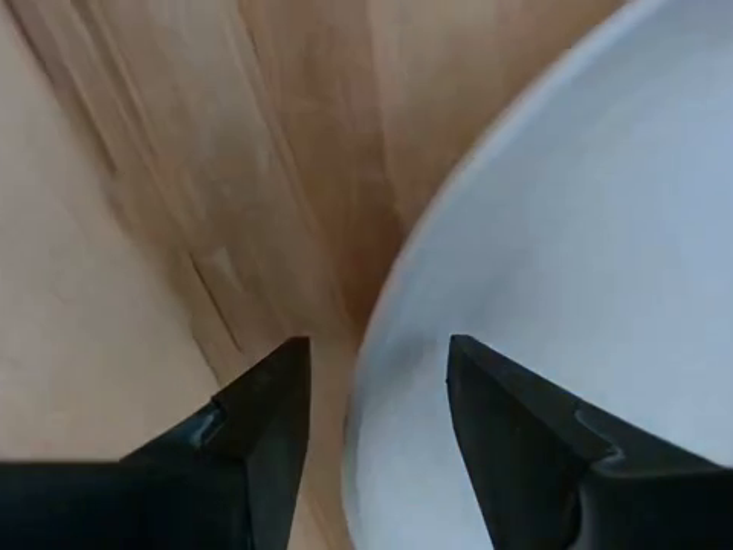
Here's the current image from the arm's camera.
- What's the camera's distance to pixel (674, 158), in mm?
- Somewhere near 105 millimetres.
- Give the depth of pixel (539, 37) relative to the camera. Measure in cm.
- Close to 9.4 centimetres.
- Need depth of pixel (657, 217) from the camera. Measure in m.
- Looks like 0.111 metres.
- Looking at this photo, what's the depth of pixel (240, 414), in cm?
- I'd estimate 6.6 centimetres.
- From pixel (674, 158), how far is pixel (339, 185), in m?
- ~0.069 metres
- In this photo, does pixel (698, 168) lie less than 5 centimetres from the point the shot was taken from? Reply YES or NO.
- NO
